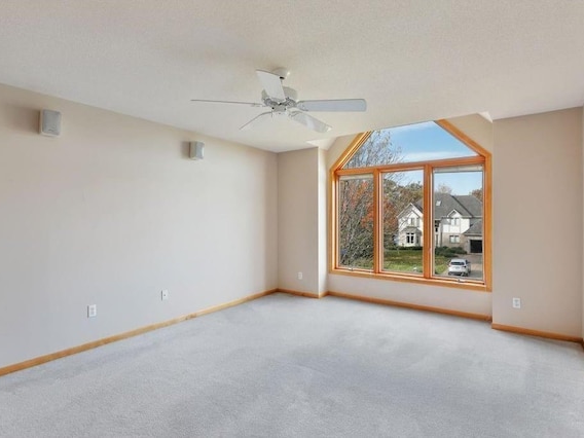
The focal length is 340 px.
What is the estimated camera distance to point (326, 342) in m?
3.55

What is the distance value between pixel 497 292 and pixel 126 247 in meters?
4.22

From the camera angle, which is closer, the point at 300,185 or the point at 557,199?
the point at 557,199

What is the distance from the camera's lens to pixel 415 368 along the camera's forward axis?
9.71ft

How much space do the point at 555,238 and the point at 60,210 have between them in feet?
16.4

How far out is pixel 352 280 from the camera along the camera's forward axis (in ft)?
17.7

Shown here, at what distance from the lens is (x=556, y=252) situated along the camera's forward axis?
143 inches

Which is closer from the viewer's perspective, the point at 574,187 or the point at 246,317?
the point at 574,187

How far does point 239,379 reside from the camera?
8.99ft

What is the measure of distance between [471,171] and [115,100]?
4297 mm

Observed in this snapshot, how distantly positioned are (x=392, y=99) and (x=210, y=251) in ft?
9.80

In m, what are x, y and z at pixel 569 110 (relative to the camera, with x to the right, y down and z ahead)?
(2.85, -1.12, 3.54)

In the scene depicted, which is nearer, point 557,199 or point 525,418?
point 525,418

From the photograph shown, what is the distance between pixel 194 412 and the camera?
7.47ft

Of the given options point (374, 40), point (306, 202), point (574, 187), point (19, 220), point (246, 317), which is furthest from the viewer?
point (306, 202)

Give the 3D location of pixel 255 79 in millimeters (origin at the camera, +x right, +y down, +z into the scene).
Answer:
(-302, -1146, 2792)

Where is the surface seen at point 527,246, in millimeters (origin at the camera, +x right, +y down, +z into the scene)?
(2590, 299, 3776)

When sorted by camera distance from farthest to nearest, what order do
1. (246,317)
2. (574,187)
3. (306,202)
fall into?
(306,202) > (246,317) > (574,187)

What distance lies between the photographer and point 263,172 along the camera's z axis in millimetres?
5587

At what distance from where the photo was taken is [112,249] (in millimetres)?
3589

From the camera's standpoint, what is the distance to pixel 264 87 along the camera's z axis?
2.36 metres

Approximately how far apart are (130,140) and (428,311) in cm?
434

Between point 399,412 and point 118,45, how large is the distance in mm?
3090
